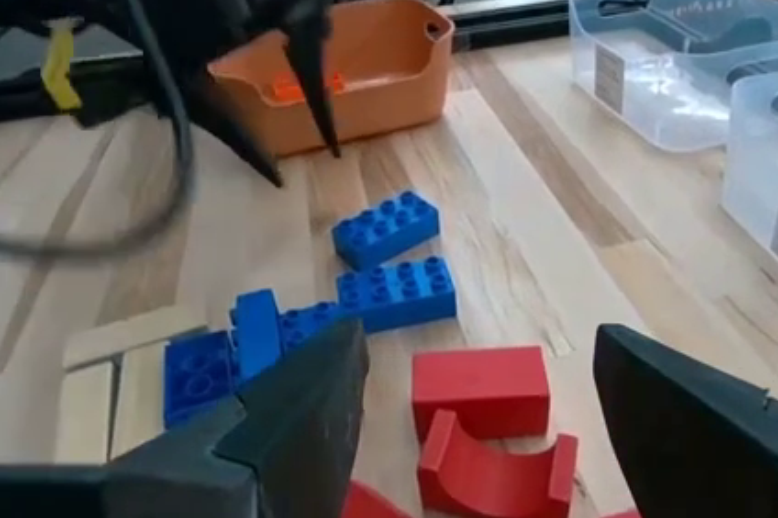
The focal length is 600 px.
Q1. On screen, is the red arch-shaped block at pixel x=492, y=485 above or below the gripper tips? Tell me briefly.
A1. In the picture, the red arch-shaped block at pixel x=492, y=485 is below the gripper tips.

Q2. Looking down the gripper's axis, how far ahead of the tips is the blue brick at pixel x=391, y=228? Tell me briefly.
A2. About 0.265 metres, forward only.

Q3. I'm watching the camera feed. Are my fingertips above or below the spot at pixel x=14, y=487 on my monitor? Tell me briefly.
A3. In the picture, the fingertips are above the spot at pixel x=14, y=487.

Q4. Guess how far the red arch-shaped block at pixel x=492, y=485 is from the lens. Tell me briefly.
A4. It's 0.248 metres away.

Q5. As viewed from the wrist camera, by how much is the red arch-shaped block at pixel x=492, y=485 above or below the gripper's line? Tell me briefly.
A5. That's 0.123 metres down, gripper frame.

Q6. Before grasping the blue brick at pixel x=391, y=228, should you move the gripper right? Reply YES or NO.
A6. NO

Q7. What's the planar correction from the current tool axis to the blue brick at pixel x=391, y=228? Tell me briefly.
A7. It's 0.038 metres left and 0.067 metres down.

